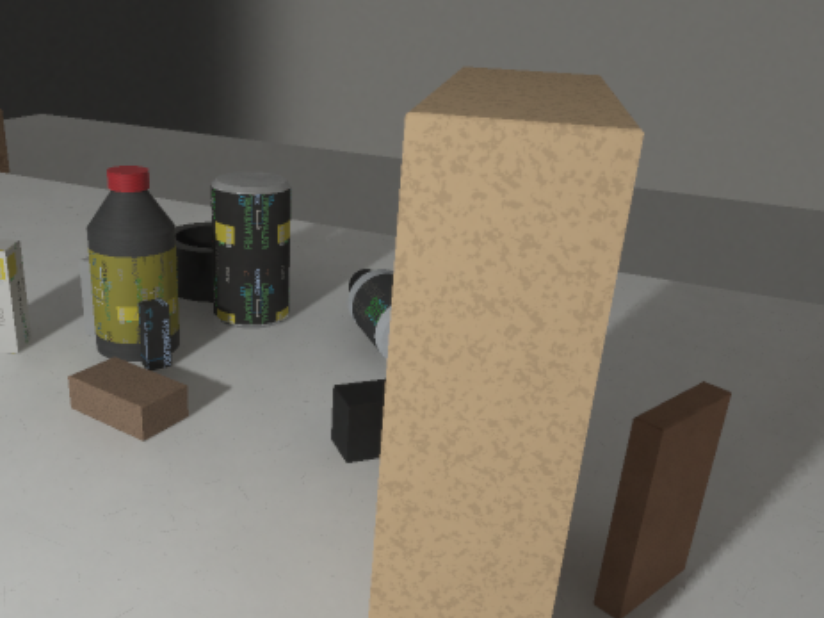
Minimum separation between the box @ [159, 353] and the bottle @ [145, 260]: 0.4 centimeters
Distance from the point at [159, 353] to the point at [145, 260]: 7.0 centimeters
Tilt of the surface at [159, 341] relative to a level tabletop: 90 degrees
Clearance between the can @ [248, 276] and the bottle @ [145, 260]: 4.3 centimeters
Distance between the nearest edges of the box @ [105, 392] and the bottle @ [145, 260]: 4.3 centimeters
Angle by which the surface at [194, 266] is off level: 90 degrees
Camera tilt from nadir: 69 degrees
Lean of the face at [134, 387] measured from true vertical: 90 degrees
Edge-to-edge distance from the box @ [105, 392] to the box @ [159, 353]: 3.1 centimeters
